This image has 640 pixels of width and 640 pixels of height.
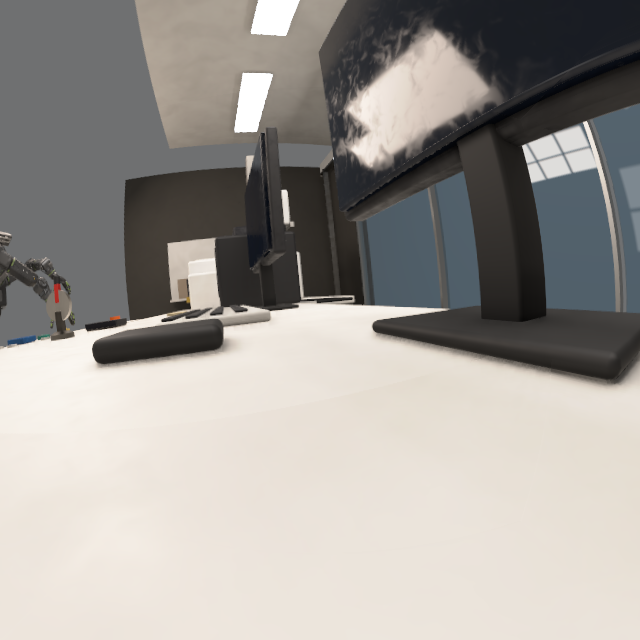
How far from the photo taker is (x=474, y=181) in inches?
8.90

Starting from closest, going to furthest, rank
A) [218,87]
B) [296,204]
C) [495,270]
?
[495,270] → [218,87] → [296,204]

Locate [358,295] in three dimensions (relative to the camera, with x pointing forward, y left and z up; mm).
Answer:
(4488, -587, 374)

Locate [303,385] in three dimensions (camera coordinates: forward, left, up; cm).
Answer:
(16.8, 0.9, -3.8)

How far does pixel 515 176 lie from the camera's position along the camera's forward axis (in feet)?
0.648

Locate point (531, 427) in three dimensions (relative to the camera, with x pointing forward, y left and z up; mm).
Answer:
(81, -74, -38)

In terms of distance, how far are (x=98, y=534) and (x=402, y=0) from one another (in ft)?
1.660

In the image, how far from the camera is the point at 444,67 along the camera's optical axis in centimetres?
20.0

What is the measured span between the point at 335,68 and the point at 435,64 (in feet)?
0.973

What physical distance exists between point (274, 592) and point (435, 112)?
35.0cm

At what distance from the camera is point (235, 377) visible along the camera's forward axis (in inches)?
7.73

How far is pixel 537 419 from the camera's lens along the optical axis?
0.279ft

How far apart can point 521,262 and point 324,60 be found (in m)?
0.561

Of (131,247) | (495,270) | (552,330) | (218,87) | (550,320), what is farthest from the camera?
(131,247)

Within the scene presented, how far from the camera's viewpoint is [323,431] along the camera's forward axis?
4.23 inches

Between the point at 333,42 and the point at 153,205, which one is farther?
the point at 153,205

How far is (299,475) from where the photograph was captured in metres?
0.079

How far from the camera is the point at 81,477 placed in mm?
69

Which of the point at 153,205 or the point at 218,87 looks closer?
the point at 218,87

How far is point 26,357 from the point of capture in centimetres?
37.1

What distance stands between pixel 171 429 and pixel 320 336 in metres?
0.244

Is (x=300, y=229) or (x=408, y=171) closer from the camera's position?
(x=408, y=171)

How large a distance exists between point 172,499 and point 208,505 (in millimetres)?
12
